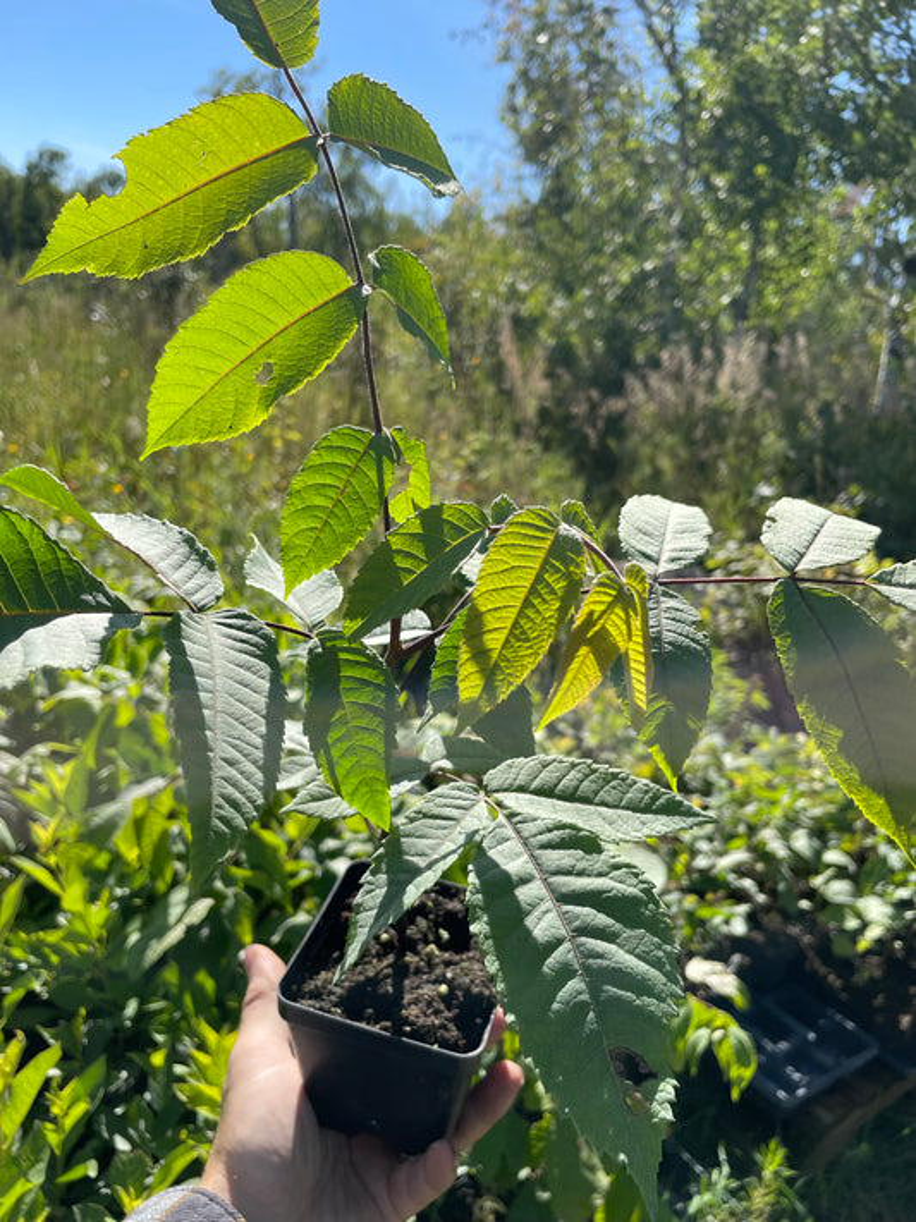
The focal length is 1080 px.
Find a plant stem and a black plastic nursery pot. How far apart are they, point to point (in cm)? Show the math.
Plant stem: at (353, 256), depth ≈ 35.5 cm
Black plastic nursery pot: at (372, 1056), depth ≈ 46.9 cm
Gap across the image ≈ 31.0 cm
Depth gap = 46.9 − 35.5 = 11.4 cm
Straight-line distance = √(gap across the image² + depth gap²) = √(31.0² + 11.4²) = 33.0 cm
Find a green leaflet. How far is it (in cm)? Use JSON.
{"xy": [183, 189], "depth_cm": 34.5}
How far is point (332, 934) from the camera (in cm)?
52.4
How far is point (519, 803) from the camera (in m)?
0.395
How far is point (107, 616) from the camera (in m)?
0.371
